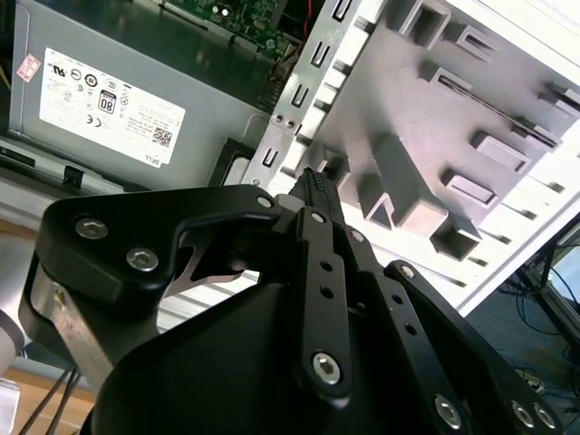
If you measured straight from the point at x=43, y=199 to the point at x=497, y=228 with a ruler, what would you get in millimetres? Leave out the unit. 448
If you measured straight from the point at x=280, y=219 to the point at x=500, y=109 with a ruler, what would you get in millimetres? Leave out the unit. 317
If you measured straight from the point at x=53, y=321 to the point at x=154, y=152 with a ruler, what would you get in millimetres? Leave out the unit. 150
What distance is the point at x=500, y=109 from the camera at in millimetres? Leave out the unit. 341
